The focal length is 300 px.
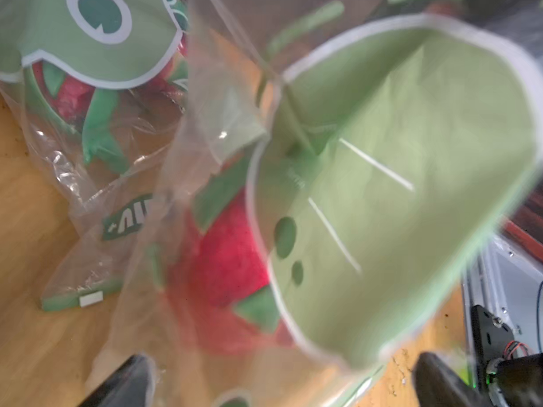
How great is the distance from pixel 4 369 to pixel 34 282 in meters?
0.050

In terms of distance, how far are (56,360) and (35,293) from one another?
4.5 centimetres

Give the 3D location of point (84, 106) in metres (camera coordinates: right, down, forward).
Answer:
(-0.131, -0.064, 0.210)

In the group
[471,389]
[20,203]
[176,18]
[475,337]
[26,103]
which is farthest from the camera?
[475,337]

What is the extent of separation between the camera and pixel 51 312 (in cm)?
20.5

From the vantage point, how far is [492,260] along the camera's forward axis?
51.7cm

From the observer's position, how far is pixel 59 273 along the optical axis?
21.5 cm

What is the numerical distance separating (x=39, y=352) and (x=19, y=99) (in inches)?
6.03

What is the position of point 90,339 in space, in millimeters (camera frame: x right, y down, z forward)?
(-124, 87, 208)

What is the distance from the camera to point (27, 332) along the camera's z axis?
0.637 ft

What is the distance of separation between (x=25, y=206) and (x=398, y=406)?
368 millimetres

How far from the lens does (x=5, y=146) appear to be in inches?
9.64

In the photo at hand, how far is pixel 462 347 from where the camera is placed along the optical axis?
0.379 meters

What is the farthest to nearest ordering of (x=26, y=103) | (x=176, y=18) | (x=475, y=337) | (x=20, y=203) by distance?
(x=475, y=337) → (x=176, y=18) → (x=20, y=203) → (x=26, y=103)

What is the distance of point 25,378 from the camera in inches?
7.23

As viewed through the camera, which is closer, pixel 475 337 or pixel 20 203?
pixel 20 203

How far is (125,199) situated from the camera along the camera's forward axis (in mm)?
225

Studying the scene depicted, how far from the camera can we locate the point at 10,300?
7.81 inches

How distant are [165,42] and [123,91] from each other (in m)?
0.058

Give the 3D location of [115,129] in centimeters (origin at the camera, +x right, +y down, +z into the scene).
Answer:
(-11.7, -5.2, 22.6)

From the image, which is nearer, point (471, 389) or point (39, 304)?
point (471, 389)

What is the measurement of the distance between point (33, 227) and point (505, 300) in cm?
61.9

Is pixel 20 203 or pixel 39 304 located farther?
pixel 20 203
